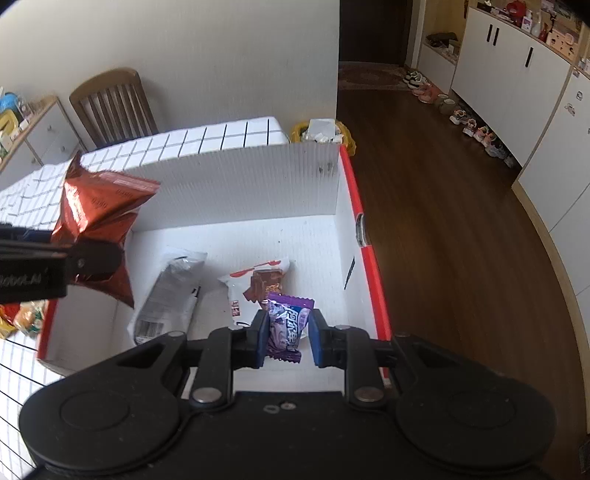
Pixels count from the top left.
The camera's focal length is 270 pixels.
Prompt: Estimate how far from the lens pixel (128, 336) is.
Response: 25.8 centimeters

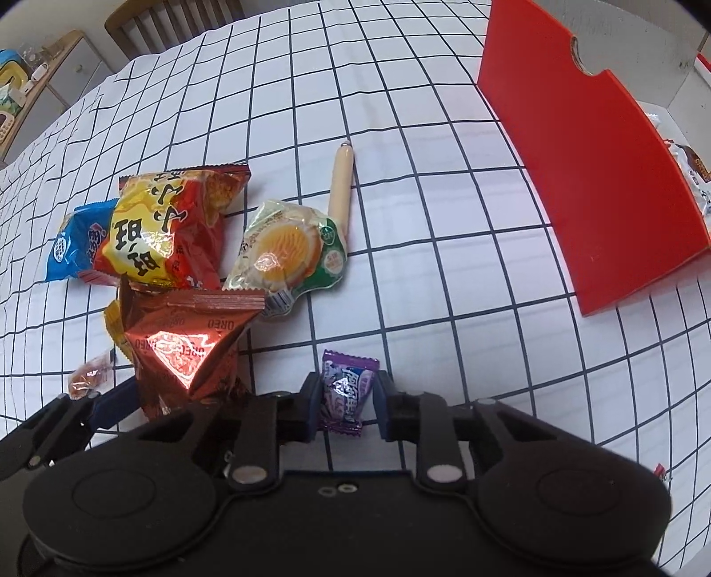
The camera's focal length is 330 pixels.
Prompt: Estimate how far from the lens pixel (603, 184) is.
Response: 11.7 centimeters

